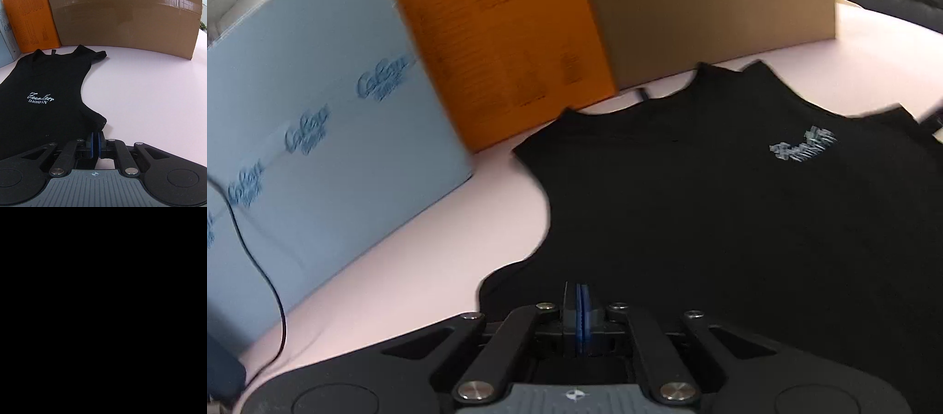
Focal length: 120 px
The surface at [70, 76] from the pink table at [157, 96], distance? Around 19.2 cm
Depth of the pink table at [157, 96] from the viewer? Around 22.3 cm
Where along the depth axis is the surface at [163, 127], counting from the camera? Around 18.1 cm
